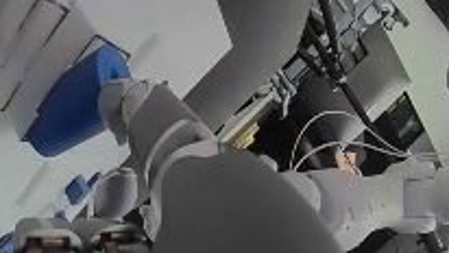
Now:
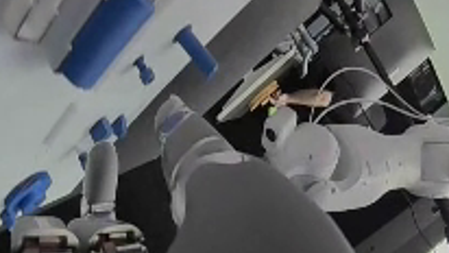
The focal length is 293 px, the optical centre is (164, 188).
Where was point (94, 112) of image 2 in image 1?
[68, 172]
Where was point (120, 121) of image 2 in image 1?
[97, 178]
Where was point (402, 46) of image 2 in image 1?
[378, 81]
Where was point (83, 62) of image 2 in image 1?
[52, 128]
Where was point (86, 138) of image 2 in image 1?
[61, 197]
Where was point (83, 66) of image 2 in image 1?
[52, 132]
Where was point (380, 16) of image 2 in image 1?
[356, 55]
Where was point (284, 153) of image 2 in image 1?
hidden
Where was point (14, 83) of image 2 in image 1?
out of view
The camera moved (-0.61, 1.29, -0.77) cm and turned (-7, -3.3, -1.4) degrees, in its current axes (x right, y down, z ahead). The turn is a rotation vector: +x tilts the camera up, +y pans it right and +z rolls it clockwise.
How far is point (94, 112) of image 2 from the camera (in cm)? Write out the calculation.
Match in image 1: (68, 172)
Lens distortion: too large to triangulate
Depth ≈ 28.5 cm
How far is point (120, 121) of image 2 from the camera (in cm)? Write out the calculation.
Match in image 1: (97, 178)
Lens distortion: too large to triangulate
Depth ≈ 33.4 cm
